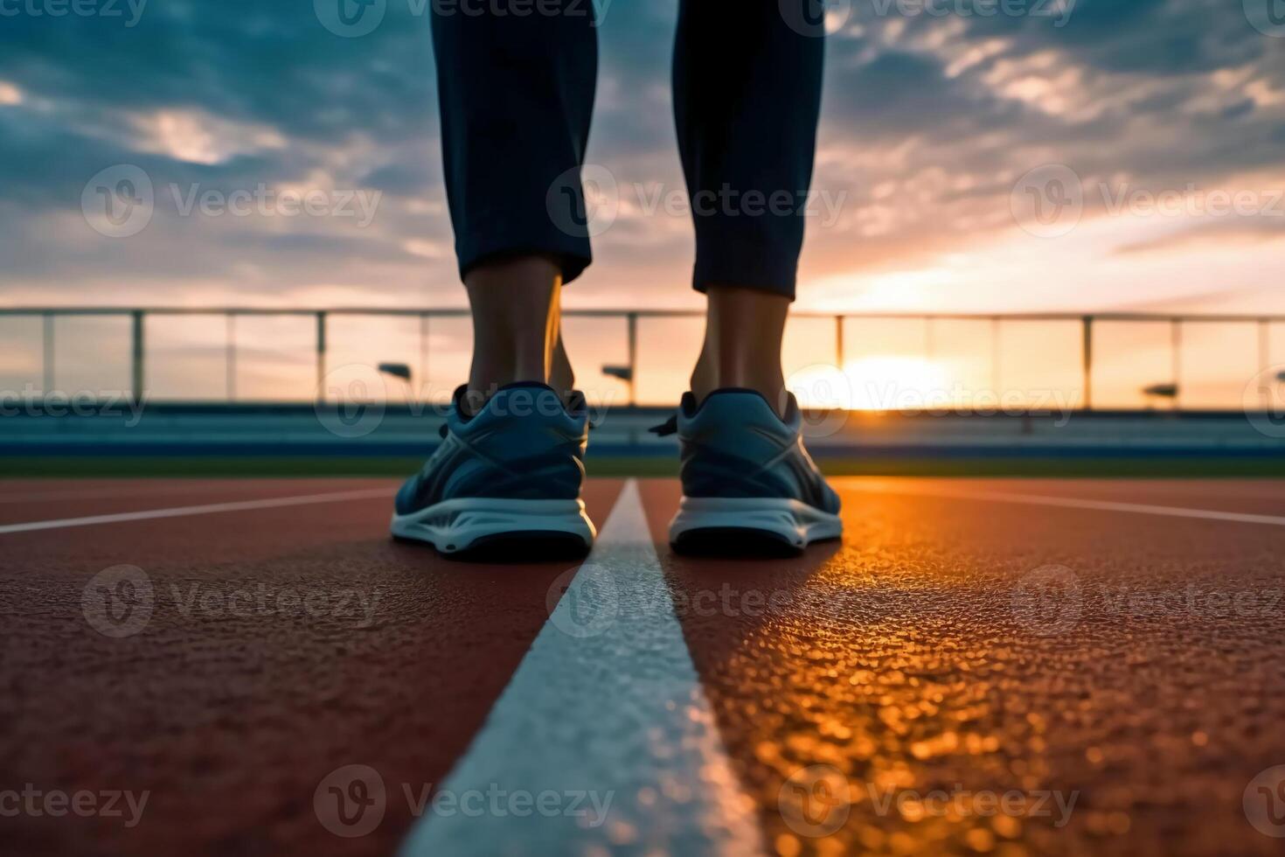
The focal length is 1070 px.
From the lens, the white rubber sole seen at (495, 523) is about 57.6 centimetres away.
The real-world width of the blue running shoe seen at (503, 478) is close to 10.4 centimetres.
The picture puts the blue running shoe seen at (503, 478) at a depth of 58.7 centimetres.
